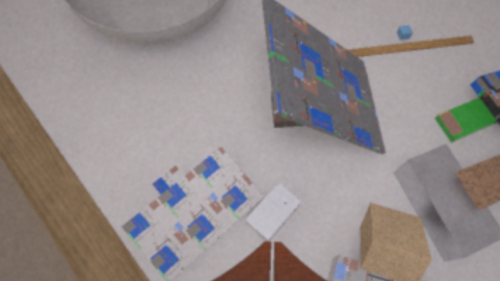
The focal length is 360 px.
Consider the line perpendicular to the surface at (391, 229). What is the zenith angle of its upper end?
39°
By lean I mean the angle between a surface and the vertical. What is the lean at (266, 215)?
90°
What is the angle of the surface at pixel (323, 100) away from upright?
47°
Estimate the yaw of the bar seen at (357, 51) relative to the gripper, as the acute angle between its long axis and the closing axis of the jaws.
11°
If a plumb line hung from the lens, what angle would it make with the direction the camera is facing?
23°
